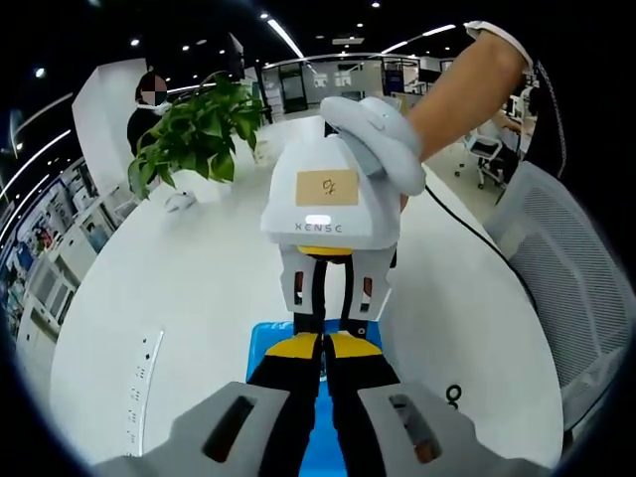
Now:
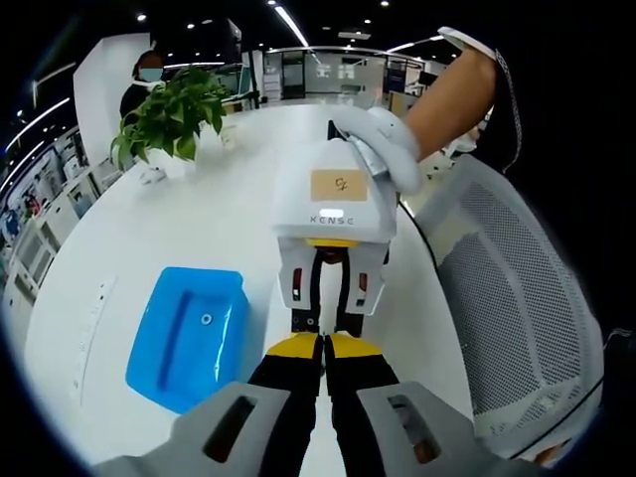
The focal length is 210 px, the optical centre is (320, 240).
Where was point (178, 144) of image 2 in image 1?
[213, 163]
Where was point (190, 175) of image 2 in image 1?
[225, 198]
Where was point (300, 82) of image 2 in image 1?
[301, 95]
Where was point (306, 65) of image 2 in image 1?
[304, 76]
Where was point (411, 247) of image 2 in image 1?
[491, 255]
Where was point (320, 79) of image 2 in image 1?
[319, 89]
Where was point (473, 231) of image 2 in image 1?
[534, 232]
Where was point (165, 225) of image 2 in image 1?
[215, 258]
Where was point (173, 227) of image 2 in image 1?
[228, 260]
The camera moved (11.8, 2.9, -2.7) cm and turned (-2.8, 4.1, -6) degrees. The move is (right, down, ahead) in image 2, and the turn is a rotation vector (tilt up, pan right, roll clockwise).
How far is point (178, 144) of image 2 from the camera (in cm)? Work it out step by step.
In image 1: (213, 163)
Lens distortion: too large to triangulate
Depth by eye ≈ 42.1 cm
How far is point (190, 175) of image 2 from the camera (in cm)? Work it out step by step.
In image 1: (225, 198)
Lens distortion: too large to triangulate
Depth by eye ≈ 53.3 cm
